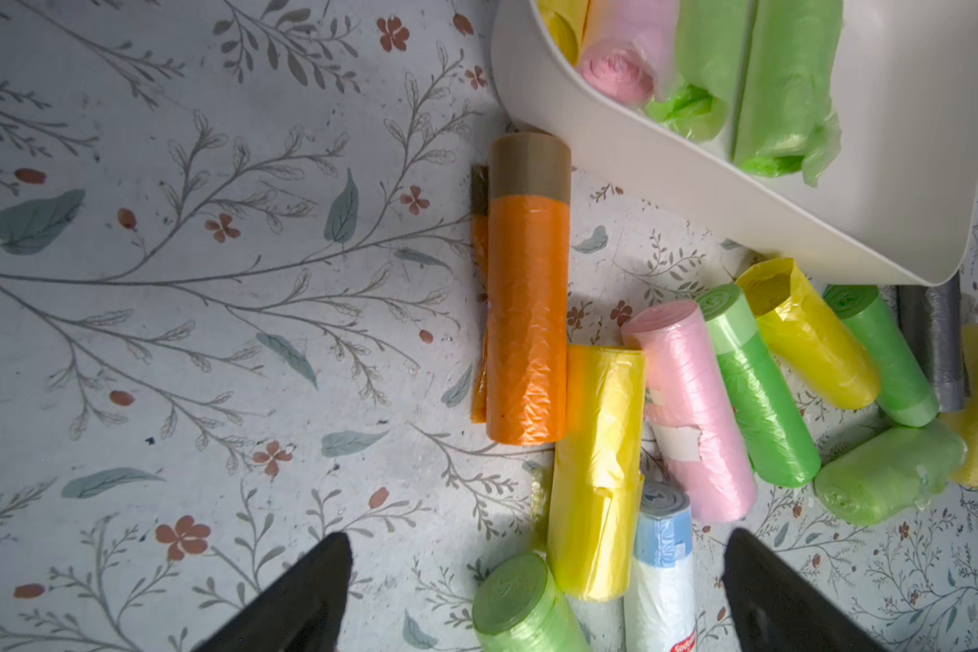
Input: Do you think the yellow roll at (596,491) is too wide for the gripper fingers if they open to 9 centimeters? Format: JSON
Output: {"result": false}
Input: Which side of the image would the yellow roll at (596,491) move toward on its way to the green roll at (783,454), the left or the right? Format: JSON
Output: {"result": "right"}
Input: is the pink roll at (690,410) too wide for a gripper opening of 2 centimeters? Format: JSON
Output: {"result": true}
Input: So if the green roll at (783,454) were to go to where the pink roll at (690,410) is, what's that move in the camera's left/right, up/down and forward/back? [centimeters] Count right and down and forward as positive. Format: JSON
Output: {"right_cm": -8.3, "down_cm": -3.7, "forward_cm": -4.1}
